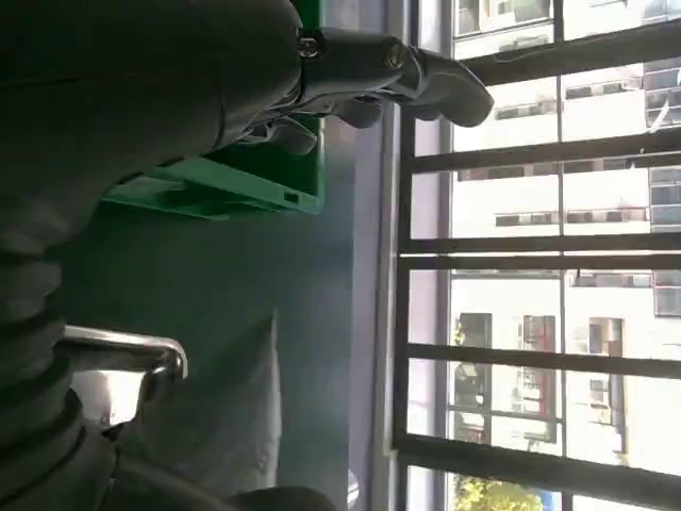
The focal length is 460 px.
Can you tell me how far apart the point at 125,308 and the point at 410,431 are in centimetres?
242.1

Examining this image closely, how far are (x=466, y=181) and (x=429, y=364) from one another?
3.833 ft

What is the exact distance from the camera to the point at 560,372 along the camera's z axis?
235.1 centimetres

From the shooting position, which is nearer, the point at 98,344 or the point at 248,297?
the point at 98,344

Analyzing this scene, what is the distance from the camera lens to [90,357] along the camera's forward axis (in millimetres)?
248

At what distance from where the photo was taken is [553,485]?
209.9 centimetres

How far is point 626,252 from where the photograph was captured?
234.0 cm

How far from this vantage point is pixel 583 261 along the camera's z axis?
96.23 inches

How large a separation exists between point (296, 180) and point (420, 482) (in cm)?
248.3

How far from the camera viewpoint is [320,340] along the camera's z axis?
0.647 meters

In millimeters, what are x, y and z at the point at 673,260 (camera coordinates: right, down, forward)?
(1676, 24, 2251)

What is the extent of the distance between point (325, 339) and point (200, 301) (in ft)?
0.924

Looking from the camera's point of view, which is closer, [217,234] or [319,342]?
[217,234]

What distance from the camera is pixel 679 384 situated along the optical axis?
6.922ft

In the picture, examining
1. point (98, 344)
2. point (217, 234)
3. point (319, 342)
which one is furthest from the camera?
point (319, 342)

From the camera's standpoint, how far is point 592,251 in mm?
2416

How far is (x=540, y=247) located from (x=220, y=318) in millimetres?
2454

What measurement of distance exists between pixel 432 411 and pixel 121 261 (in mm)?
2532

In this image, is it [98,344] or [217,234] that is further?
[217,234]

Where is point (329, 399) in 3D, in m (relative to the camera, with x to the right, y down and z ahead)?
(-0.017, 0.213, 0.672)

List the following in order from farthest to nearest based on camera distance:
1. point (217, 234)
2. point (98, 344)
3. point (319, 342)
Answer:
1. point (319, 342)
2. point (217, 234)
3. point (98, 344)

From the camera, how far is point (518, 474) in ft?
7.151

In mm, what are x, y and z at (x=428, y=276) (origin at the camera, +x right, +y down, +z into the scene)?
(545, 129, 2830)
